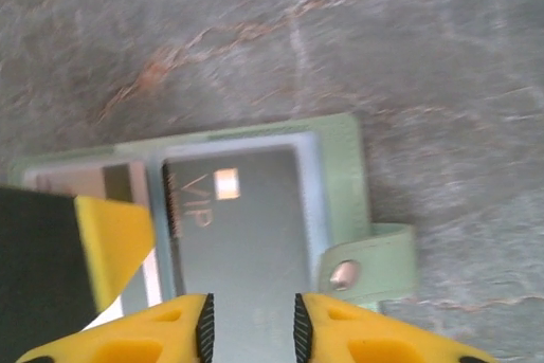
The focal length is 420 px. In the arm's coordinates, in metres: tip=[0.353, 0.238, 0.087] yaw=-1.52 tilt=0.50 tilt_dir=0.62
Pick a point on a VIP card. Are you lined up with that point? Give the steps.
VIP card: at (249, 224)
Spot straight below the gripper: (306, 240)
Error right in the image ~ -0.023 m
Error up in the image ~ 0.005 m
Image right, in the arm's axes = (cos(yaw), sin(yaw)) = (cos(-1.52), sin(-1.52)) = (0.051, -0.999)
Image up, in the arm's axes = (-sin(yaw), cos(yaw)) = (0.999, 0.051)
Move = error right * image right + error up * image up = -0.023 * (0.051, -0.999) + 0.005 * (0.999, 0.051) = (0.004, 0.023) m
Target = tip + move = (0.353, 0.238) + (0.004, 0.023) = (0.357, 0.261) m
Distance to move = sqrt(0.004**2 + 0.023**2) = 0.023 m
Lined up (within 0.02 m)? 0.023 >= 0.02, so no
